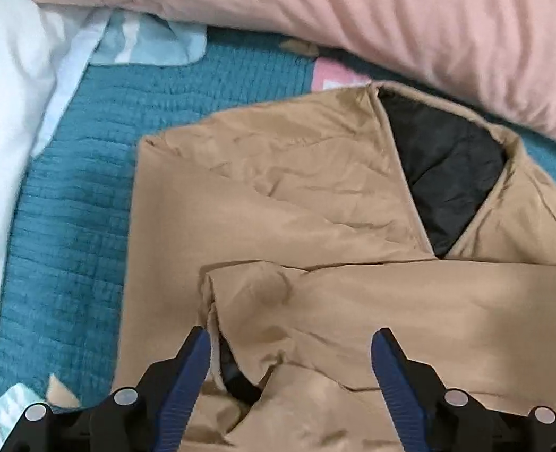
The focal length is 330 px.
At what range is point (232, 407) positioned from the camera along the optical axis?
19.2 centimetres

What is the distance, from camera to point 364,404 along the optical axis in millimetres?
195

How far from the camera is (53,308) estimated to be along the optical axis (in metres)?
0.227

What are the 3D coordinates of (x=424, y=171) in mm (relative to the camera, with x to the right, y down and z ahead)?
(115, -44, 237)

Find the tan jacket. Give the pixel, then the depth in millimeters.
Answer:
[343, 291], 212 millimeters

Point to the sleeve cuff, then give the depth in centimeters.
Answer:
(237, 291), 20.2 centimeters

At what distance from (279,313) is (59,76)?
34.0cm

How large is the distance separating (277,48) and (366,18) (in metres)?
0.116

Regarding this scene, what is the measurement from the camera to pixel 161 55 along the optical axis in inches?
10.73

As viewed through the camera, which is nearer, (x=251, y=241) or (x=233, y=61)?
(x=251, y=241)

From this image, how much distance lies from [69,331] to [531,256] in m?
0.412

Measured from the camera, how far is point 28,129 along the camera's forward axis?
259 mm

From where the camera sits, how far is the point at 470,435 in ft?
0.181

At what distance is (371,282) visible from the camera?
0.704ft

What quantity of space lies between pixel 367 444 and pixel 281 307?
0.118 metres

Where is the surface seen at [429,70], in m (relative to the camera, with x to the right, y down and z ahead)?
(0.116, -0.123, 0.213)

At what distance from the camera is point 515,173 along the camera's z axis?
0.781 ft

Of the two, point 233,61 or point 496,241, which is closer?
point 496,241

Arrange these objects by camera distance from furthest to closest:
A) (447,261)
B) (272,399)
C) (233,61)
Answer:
(233,61) → (447,261) → (272,399)
